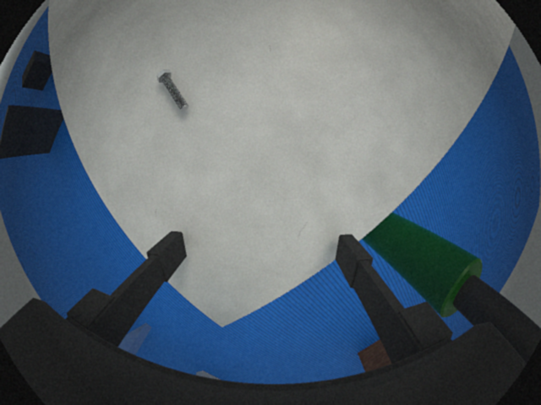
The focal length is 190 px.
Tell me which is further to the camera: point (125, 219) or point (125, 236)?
point (125, 236)

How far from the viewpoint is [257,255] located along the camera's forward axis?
0.410 feet

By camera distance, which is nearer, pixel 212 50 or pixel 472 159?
pixel 212 50

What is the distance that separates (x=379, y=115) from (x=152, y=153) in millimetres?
157

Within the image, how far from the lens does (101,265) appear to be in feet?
2.840

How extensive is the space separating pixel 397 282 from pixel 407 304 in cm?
32.7

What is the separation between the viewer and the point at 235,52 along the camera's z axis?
9.4cm

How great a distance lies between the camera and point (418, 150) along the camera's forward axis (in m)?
0.110

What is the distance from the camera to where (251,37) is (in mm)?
91

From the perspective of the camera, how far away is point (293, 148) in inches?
4.32

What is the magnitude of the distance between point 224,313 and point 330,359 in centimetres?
159.0

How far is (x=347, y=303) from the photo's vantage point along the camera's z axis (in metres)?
0.931

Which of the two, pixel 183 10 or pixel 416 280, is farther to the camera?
pixel 416 280

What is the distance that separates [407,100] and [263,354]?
150.0 cm

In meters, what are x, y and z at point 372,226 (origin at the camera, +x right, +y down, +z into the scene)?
(0.074, 0.017, 0.122)

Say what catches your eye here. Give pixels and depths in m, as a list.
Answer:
- bolt (172, 89): 0.092 m

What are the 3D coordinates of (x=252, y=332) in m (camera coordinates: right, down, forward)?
(-0.112, 0.800, 0.969)

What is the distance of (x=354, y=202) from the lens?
0.118 meters
